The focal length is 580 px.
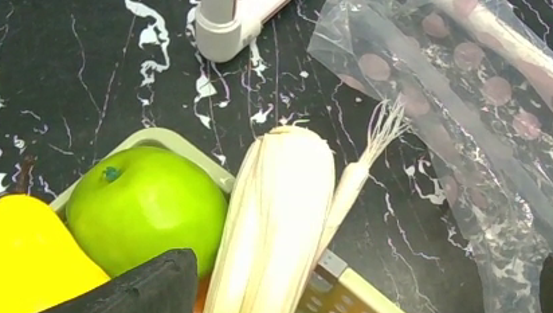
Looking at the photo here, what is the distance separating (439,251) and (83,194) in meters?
0.253

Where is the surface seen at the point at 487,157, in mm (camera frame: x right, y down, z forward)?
(177, 0, 466)

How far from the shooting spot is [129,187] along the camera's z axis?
0.977 ft

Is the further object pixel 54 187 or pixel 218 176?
pixel 54 187

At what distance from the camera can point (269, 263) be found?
0.274 m

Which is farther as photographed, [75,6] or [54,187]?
[75,6]

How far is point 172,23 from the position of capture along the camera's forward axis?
0.494 metres

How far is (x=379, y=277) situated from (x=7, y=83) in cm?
30.0

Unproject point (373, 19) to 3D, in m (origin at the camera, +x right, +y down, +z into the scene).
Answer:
(0.086, -0.119, 0.505)

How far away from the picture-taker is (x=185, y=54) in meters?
0.481

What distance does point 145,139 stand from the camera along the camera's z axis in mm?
352

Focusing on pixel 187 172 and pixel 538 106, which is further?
pixel 538 106

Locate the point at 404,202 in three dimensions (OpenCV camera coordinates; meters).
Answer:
(0.100, 0.035, 0.442)

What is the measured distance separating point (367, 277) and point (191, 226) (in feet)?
0.533

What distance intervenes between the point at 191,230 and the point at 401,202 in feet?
0.651

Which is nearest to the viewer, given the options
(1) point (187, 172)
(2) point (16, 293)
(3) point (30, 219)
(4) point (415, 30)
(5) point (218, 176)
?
(2) point (16, 293)

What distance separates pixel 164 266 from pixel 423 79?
39.7cm

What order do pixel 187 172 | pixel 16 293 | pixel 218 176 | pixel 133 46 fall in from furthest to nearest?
1. pixel 133 46
2. pixel 218 176
3. pixel 187 172
4. pixel 16 293

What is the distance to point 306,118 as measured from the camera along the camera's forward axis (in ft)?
1.529

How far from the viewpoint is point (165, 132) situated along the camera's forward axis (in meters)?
0.357

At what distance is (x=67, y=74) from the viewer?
1.515 ft

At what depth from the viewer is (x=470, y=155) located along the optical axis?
0.465 metres
